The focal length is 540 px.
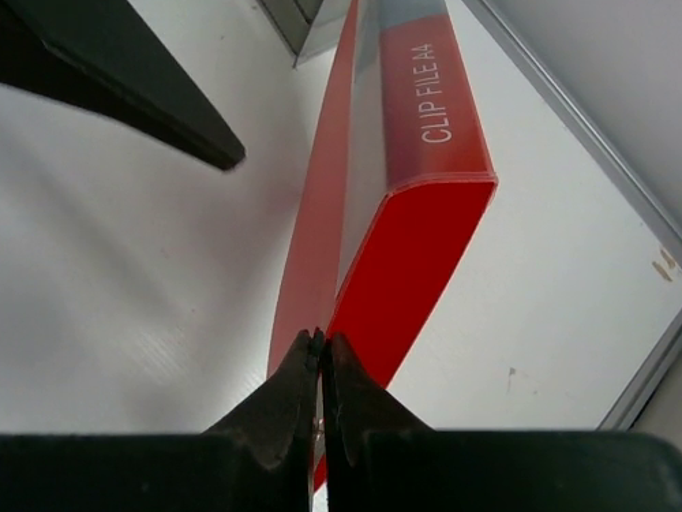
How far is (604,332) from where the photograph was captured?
0.55m

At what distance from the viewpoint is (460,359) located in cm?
49.6

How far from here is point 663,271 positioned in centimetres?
59.9

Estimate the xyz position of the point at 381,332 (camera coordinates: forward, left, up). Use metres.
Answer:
(0.140, -0.010, -0.020)

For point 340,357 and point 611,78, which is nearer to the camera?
point 340,357

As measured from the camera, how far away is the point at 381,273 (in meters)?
0.13

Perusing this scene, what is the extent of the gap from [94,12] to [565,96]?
611 mm

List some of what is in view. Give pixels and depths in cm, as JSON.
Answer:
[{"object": "thin red sheet", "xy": [407, 245], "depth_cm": 12.1}]

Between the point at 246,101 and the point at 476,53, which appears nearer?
the point at 246,101

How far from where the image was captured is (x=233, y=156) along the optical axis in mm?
149

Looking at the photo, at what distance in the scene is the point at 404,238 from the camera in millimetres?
119

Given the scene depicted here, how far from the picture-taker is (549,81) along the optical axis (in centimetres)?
61.7

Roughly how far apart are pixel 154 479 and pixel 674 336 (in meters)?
0.68

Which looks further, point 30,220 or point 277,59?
point 277,59

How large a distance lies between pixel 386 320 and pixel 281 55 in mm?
426

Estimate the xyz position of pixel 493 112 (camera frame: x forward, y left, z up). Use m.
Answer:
(0.569, -0.159, 0.150)

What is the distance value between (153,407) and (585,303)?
42.7cm

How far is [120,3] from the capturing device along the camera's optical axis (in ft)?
0.42
